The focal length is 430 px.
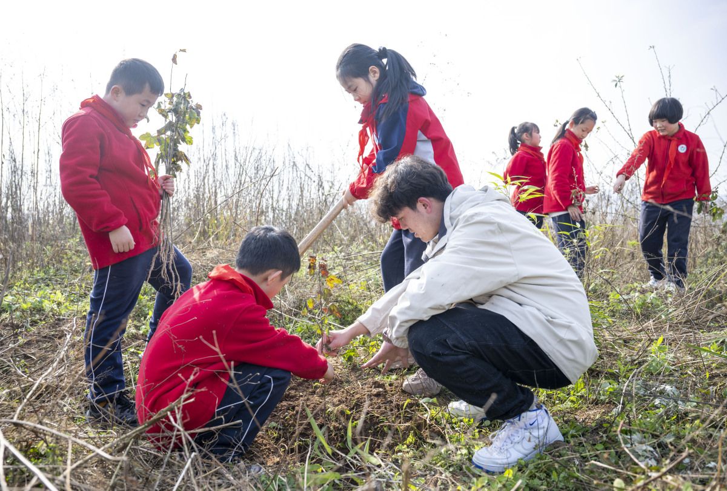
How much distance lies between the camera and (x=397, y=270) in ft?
8.73

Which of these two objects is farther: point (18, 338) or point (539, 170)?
point (539, 170)

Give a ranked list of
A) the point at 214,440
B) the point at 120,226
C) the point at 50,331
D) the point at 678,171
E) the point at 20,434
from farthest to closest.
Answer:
the point at 678,171 → the point at 50,331 → the point at 120,226 → the point at 214,440 → the point at 20,434

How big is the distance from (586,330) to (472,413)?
2.02 ft

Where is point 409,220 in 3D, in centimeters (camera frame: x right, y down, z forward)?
(20, -11, 184)

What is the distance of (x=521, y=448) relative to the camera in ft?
5.14

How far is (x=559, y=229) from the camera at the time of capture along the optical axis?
3.90 m

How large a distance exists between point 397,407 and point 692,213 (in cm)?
388

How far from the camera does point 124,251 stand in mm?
2018

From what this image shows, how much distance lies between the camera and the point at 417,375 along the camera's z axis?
2174 millimetres

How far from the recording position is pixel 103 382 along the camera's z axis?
2.00 m

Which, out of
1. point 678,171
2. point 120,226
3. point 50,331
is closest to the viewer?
point 120,226

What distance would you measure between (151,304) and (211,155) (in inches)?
108

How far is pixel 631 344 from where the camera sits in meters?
2.43

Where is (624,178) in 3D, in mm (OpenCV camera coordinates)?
(2445, -629, 4055)

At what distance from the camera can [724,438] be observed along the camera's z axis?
1.40 m

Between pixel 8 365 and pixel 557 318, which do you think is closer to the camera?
pixel 557 318

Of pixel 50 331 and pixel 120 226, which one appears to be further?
pixel 50 331

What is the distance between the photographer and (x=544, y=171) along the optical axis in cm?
432

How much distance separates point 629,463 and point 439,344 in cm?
73

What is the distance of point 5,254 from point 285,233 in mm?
4327

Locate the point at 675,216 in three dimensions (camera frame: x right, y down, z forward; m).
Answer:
(2.88, -0.27, 4.00)

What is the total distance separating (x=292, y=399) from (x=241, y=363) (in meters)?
0.59
